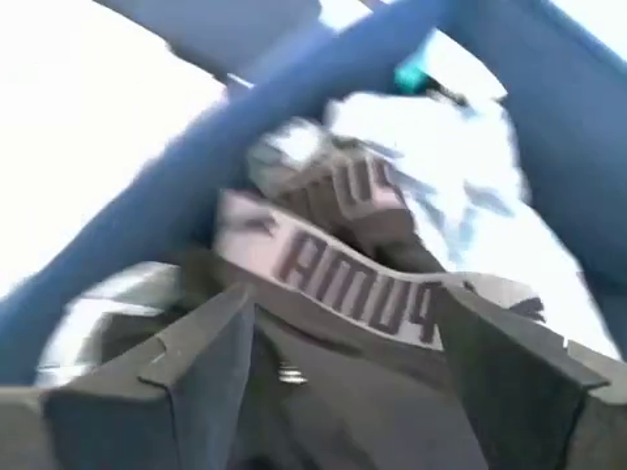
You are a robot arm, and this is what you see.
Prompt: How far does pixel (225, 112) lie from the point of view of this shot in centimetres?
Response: 17.9

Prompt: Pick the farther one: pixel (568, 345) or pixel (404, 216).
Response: pixel (404, 216)

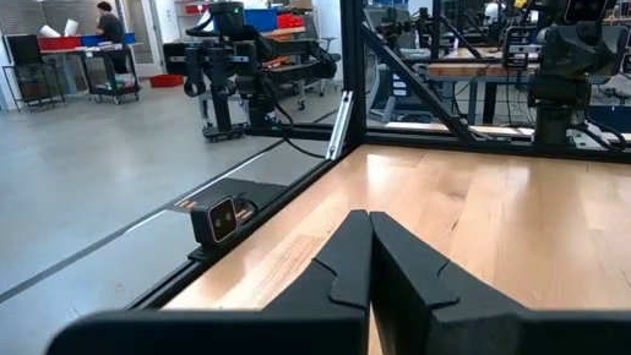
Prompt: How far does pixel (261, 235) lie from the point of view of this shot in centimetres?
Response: 49.7

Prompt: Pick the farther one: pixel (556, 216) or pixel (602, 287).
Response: pixel (556, 216)

